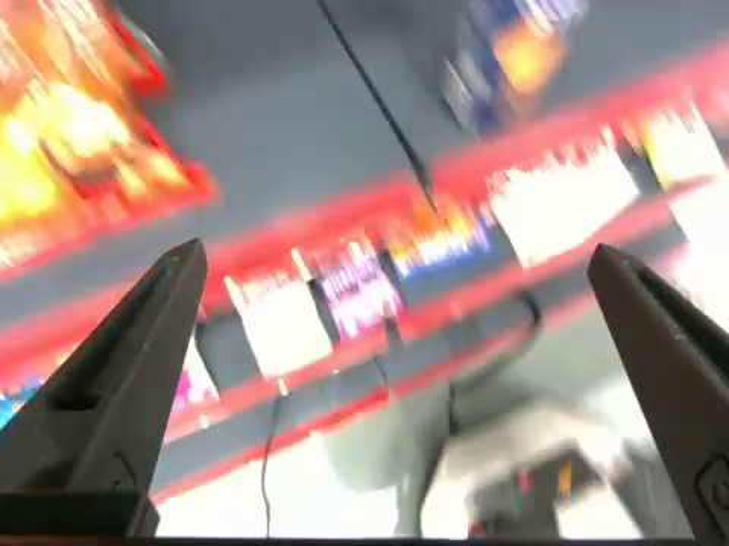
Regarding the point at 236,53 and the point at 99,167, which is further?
the point at 236,53

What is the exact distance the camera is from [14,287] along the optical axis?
0.355 meters

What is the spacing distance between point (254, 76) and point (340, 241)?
0.166m

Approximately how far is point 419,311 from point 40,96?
22.54 inches

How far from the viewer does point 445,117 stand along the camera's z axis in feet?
1.354

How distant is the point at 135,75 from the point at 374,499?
39.98 inches

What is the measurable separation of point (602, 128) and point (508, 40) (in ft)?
0.507

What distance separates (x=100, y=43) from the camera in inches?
13.02

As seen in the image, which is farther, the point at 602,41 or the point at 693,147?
the point at 693,147

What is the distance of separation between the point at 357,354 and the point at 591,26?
515 mm

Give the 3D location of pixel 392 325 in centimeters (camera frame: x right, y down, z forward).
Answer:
(4.5, 8.2, 77.3)

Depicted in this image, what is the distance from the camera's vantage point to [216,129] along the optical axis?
40.9cm

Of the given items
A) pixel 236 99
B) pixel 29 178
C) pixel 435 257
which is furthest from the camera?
pixel 435 257

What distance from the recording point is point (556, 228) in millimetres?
825

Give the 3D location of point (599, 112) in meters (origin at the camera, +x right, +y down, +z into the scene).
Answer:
(0.195, -0.133, 0.416)

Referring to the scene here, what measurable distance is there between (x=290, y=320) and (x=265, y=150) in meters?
0.380

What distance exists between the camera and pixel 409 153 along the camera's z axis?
40.5 centimetres

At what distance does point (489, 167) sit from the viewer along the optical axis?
41.1cm

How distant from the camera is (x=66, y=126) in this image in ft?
1.058

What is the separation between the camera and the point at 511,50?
13.06 inches

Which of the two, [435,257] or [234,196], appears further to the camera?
[435,257]

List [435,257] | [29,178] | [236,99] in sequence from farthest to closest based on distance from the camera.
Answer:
[435,257] > [236,99] > [29,178]

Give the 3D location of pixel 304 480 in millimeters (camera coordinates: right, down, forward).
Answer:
(-133, 468, 1114)
